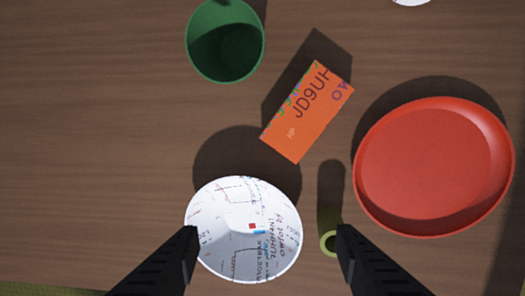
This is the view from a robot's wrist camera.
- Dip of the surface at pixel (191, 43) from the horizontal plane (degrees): 84
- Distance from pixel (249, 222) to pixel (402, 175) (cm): 18.4
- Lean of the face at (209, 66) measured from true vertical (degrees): 11
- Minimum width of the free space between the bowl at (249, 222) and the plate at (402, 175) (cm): 6.7
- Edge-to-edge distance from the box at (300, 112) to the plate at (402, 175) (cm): 3.9
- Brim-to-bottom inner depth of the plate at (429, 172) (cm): 1.3
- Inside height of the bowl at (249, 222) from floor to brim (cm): 3.8
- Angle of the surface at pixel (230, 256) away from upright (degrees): 42
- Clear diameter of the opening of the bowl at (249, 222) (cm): 12.6
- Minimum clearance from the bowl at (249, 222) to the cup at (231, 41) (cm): 9.3
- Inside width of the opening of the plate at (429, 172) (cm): 14.7
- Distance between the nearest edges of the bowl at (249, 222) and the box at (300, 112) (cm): 3.2
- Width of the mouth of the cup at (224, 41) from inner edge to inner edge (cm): 6.4
